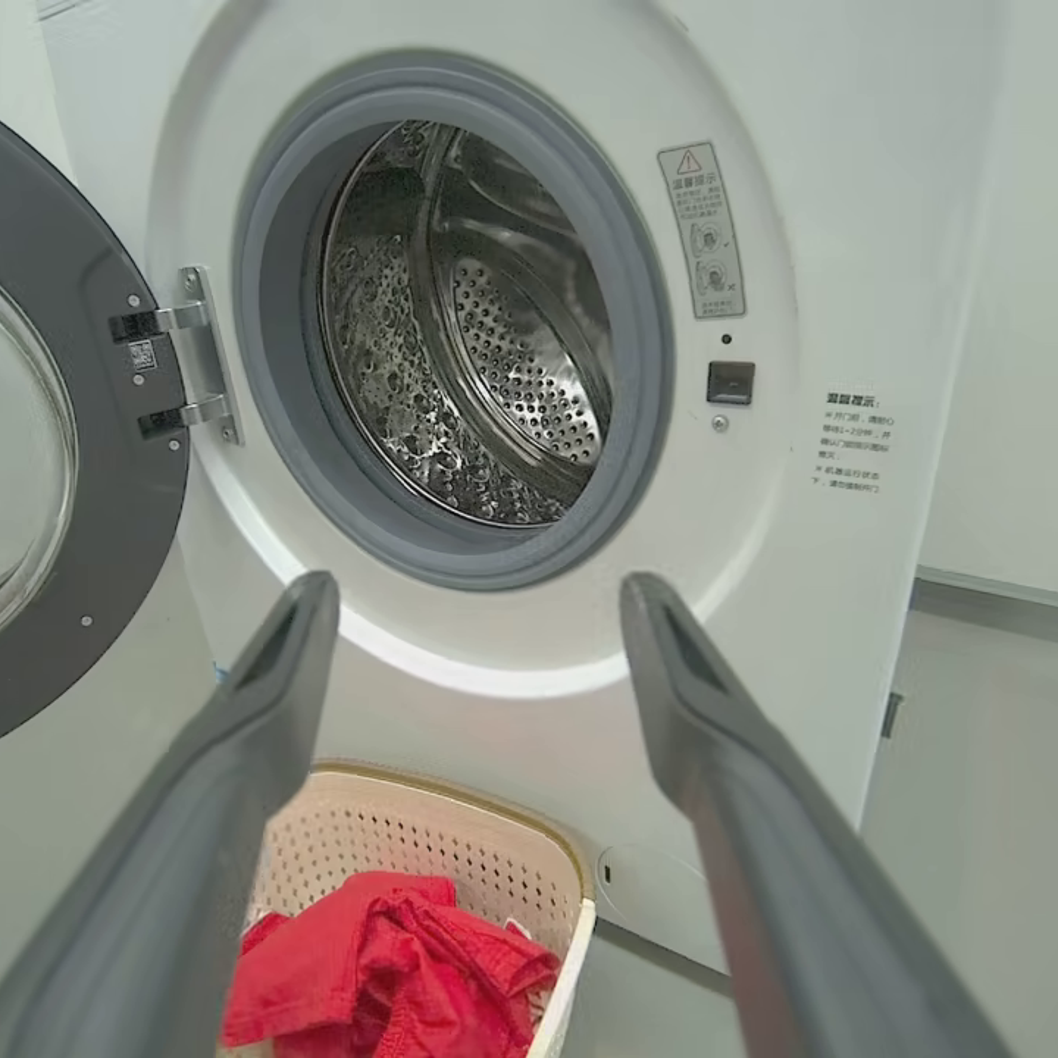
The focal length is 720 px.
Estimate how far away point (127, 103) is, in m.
0.434
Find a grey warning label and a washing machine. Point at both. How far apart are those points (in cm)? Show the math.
Grey warning label: at (689, 163), depth ≈ 31.0 cm
Washing machine: at (441, 299), depth ≈ 79.0 cm
Difference across the image ≈ 17.5 cm
Depth difference = 79.0 - 31.0 = 48.0 cm
Total distance = sqrt(difference across the image^2 + depth difference^2) = sqrt(17.5^2 + 48.0^2) = 51.1 cm
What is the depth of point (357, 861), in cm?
59.7
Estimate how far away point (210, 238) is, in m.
0.471
